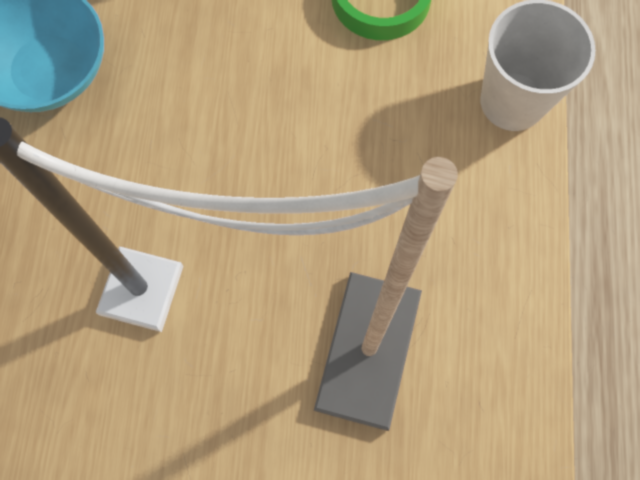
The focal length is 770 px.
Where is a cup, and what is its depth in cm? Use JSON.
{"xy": [533, 60], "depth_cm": 67.0}
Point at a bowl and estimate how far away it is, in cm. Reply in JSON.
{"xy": [47, 52], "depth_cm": 69.5}
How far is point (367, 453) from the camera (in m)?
0.60
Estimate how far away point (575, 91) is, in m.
1.64
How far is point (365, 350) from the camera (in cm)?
58.9
